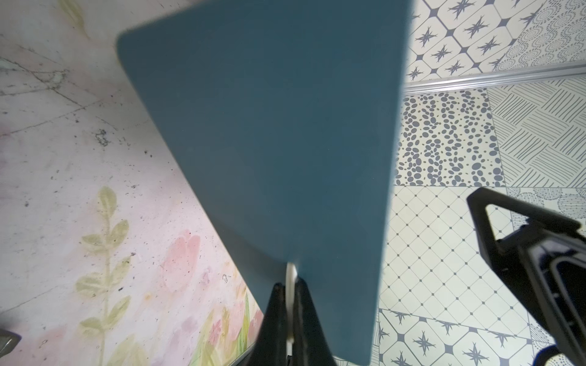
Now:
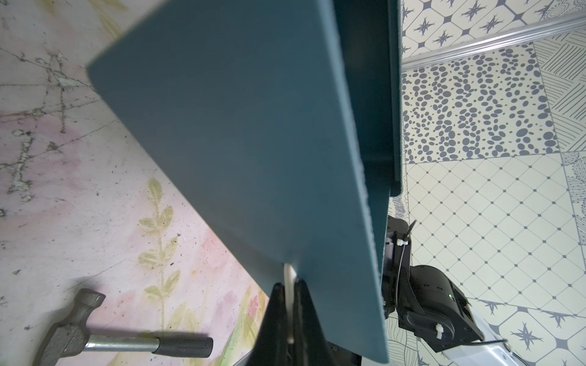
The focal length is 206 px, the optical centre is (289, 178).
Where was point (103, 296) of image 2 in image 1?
[19, 336]
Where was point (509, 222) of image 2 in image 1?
[464, 247]
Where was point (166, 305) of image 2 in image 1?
[107, 340]
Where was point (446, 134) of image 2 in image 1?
[413, 161]
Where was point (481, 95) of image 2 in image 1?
[444, 129]
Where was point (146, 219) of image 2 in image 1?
[91, 235]
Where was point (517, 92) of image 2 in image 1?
[473, 130]
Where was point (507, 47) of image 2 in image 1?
[466, 89]
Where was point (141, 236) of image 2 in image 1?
[82, 257]
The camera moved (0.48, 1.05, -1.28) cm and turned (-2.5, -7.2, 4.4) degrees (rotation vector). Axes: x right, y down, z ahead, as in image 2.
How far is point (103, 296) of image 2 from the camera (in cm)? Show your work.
Same point in image 1: (19, 336)
Lens distortion: small, but non-square pixels can throw off triangulation
Depth ≈ 16.0 cm
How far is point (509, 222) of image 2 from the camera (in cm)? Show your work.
Same point in image 1: (464, 247)
Lens distortion: small
Corrected for the turn = (464, 247) rotated by (2.5, 7.2, -4.4) degrees = (517, 229)
Disparity in x = 517 − 509 = 8 px, too small to triangulate
Depth ≈ 53.9 cm
